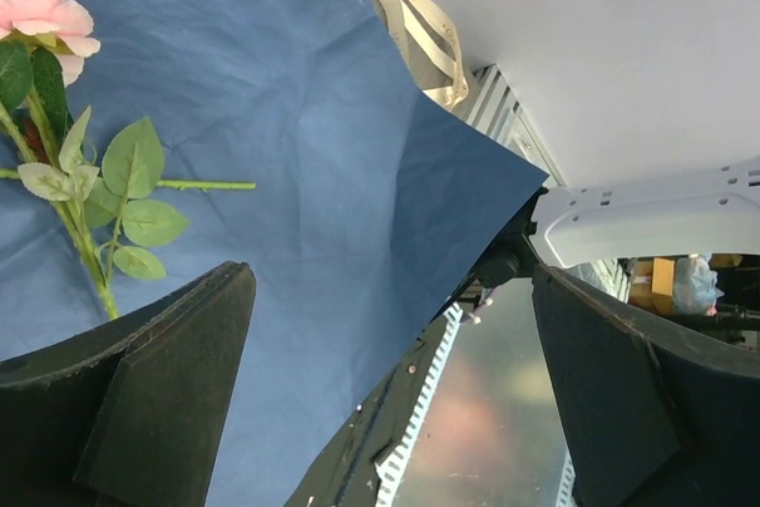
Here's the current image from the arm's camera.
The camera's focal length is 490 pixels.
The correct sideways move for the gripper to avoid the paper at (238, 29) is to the right.
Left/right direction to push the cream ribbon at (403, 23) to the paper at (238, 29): left.
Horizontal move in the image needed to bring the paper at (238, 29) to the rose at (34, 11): left.
